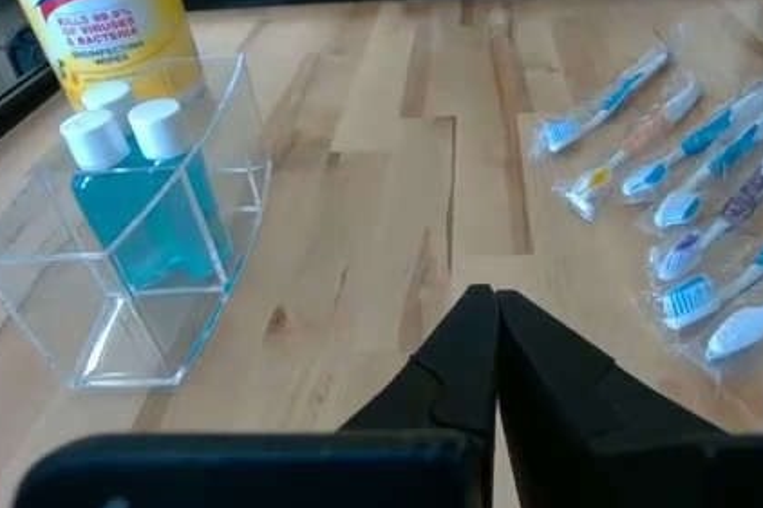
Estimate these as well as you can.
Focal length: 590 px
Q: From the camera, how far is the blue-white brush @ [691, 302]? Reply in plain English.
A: The blue-white brush @ [691, 302] appears at a camera distance of 26 cm.
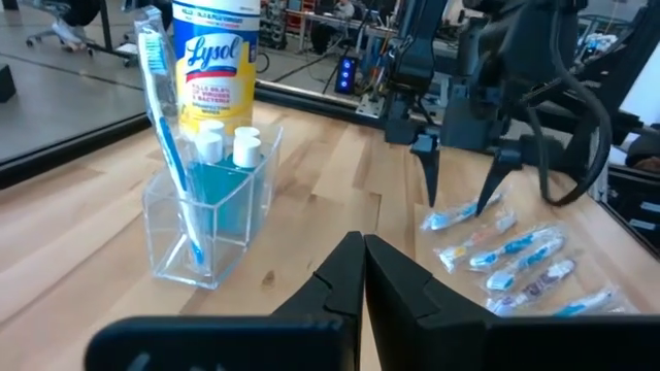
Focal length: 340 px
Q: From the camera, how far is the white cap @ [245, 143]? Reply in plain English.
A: The white cap @ [245, 143] appears at a camera distance of 28 cm.
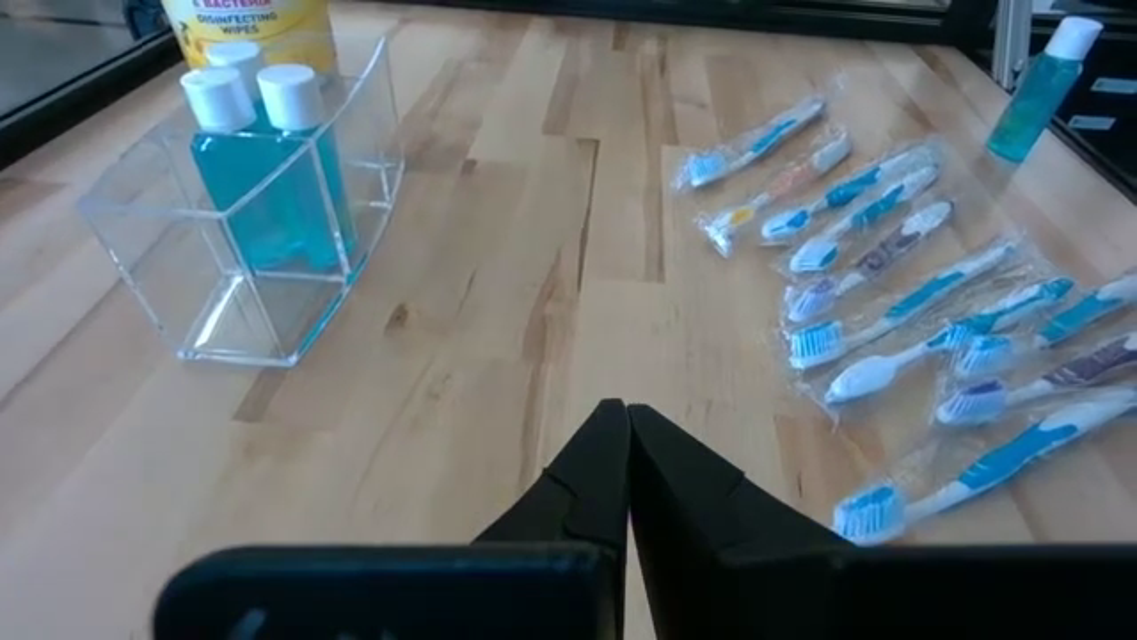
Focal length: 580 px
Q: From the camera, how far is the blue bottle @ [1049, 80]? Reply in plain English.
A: The blue bottle @ [1049, 80] appears at a camera distance of 39 cm.
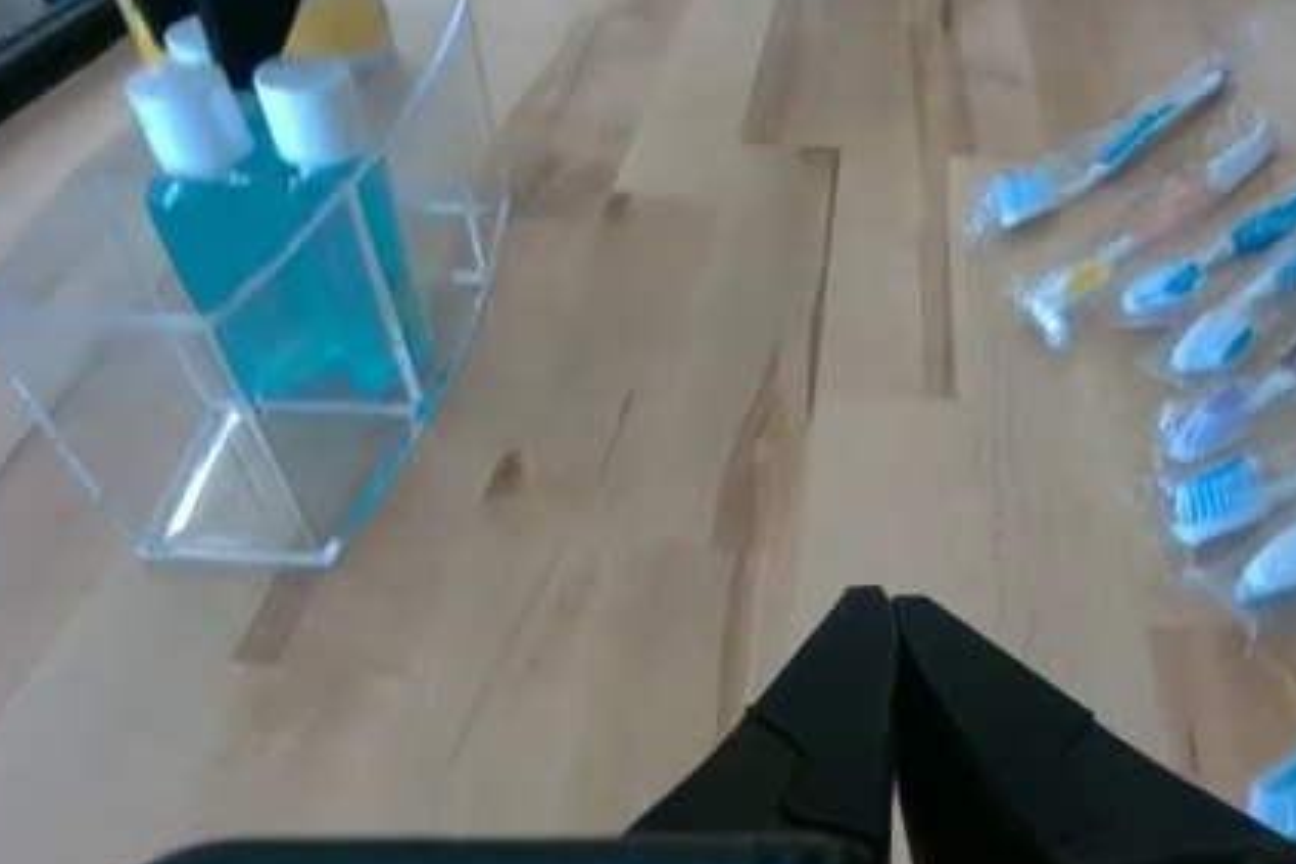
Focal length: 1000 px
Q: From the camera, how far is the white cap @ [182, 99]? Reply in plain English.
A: The white cap @ [182, 99] appears at a camera distance of 24 cm.
